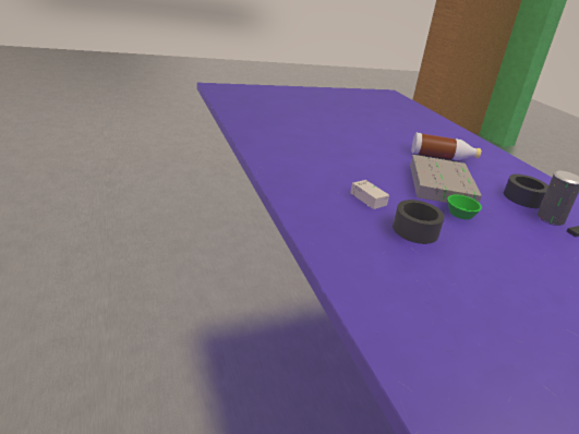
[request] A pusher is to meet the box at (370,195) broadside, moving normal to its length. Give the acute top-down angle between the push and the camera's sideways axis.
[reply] 37°
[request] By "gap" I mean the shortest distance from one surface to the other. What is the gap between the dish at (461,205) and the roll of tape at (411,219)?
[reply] 0.078 m
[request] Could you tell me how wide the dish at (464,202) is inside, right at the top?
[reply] 0.072 m
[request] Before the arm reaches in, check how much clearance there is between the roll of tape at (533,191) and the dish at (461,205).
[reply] 0.158 m
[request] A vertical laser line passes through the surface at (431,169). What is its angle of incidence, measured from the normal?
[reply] 0°
